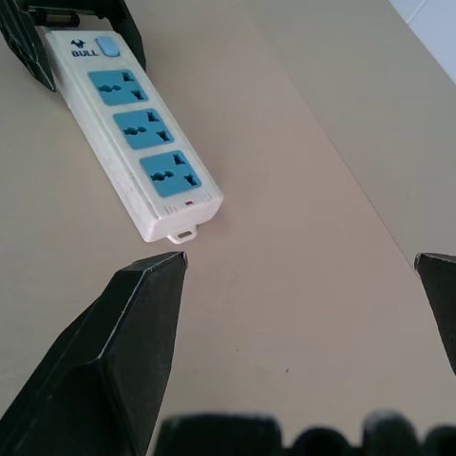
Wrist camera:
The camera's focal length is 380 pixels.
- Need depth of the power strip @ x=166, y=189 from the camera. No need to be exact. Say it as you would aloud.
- Twenty-five centimetres
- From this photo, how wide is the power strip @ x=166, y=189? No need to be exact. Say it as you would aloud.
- Six centimetres
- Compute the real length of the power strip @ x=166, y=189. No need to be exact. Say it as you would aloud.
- Eighteen centimetres
